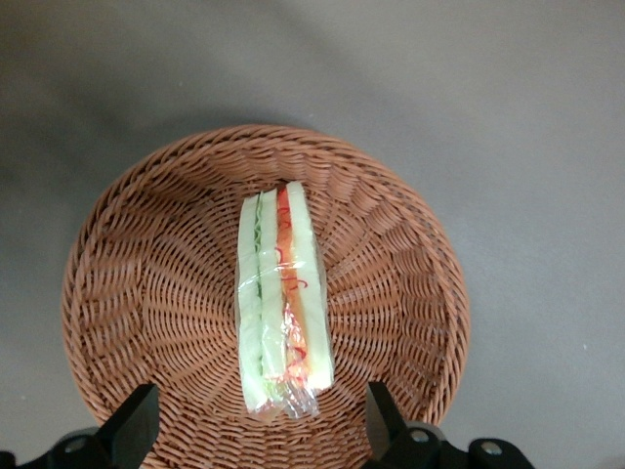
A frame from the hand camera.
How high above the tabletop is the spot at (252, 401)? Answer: around 114 mm
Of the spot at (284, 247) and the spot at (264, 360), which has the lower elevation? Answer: the spot at (284, 247)
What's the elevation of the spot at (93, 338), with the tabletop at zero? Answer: around 41 mm
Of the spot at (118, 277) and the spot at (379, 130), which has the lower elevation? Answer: the spot at (379, 130)
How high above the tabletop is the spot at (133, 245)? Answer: around 24 mm
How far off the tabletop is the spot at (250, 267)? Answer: around 84 mm
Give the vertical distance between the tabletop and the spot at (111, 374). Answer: around 36 mm
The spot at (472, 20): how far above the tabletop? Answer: around 0 mm
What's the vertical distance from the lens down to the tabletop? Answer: around 300 mm
